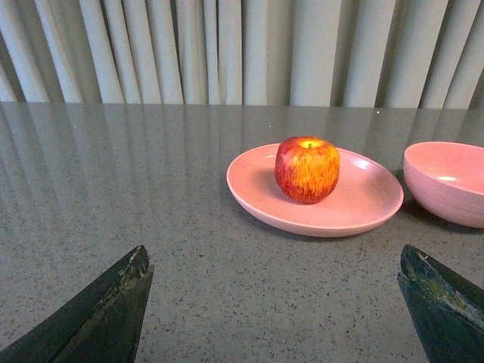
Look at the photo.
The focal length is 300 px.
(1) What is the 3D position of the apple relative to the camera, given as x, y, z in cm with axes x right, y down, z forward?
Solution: 6.5, -1.4, 30.1
